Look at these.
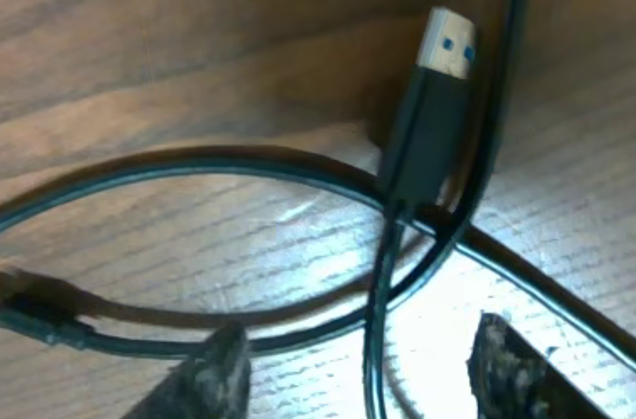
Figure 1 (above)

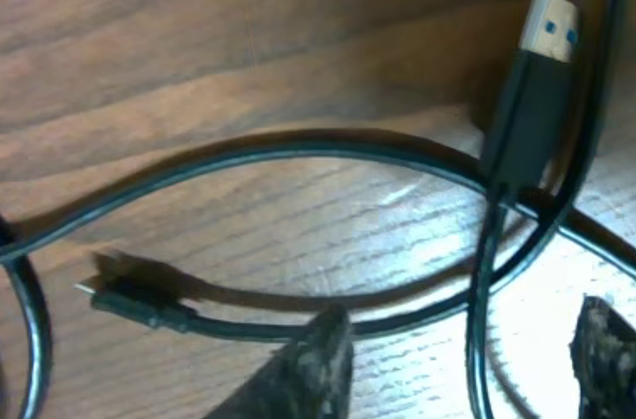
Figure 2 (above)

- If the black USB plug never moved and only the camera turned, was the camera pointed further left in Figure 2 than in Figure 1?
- Yes.
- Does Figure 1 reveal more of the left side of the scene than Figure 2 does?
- No.
